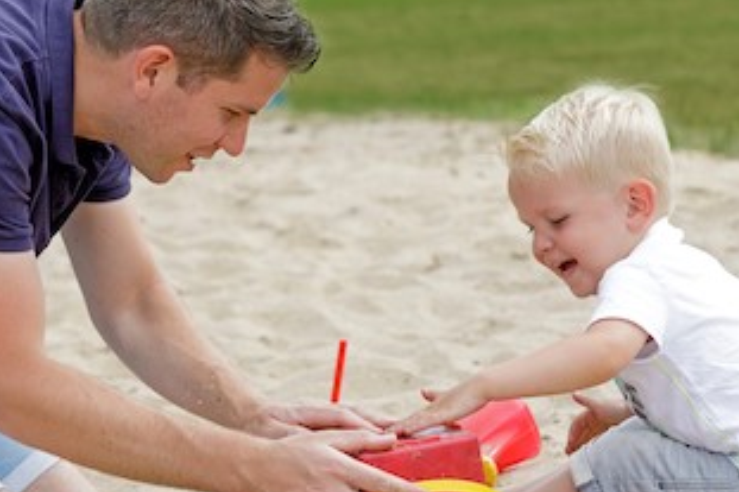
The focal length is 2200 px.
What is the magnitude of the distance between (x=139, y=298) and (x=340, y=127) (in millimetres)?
5177

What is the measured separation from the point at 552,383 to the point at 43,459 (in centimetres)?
108

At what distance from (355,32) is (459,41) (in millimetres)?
1026

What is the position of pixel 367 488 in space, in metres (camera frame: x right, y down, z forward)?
(0.00, 0.37, 3.33)

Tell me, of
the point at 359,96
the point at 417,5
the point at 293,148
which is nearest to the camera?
the point at 293,148

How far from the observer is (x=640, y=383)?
3815 mm

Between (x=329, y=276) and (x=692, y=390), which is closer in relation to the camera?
(x=692, y=390)

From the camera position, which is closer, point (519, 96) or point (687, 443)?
point (687, 443)

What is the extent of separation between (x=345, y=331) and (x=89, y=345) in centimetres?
64

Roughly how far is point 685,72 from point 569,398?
624 centimetres

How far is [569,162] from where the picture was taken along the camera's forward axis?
367 cm

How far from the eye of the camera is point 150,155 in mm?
3444

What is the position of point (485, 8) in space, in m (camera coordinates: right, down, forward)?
(0.85, -1.73, 16.07)

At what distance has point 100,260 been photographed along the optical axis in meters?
4.04

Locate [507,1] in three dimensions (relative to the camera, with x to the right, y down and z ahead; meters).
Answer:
(1.05, -1.87, 16.83)

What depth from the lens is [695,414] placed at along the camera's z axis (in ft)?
12.2

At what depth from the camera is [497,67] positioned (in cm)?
1155

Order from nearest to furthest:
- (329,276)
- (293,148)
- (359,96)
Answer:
(329,276), (293,148), (359,96)

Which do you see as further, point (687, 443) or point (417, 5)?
point (417, 5)

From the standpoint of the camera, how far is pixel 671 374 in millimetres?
3728

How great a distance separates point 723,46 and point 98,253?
29.3ft

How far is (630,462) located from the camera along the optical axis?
3.81m

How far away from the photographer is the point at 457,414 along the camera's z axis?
3.49 metres
